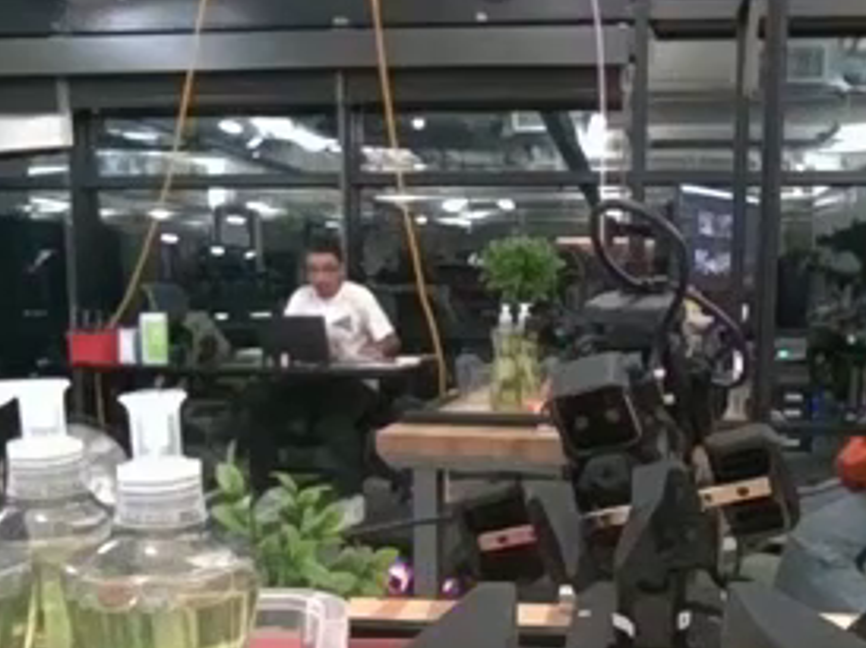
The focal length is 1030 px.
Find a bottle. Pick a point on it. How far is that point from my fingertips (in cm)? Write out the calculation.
Where the fingertips would meet: at (629, 637), depth ≈ 11.0 cm
Bottle: at (159, 589), depth ≈ 30.3 cm
Forward = object depth - fingertip depth = 30.3 - 11.0 = 19.3 cm
Right of the fingertips ≈ -12.1 cm
Down from the fingertips ≈ 2.0 cm
Straight-line distance = √(forward² + right² + down²) = √(19.3² + (-12.1)² + 2.0²) = 22.9 cm
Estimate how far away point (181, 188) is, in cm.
423.5
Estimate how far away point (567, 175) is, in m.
3.971
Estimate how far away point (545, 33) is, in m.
3.867
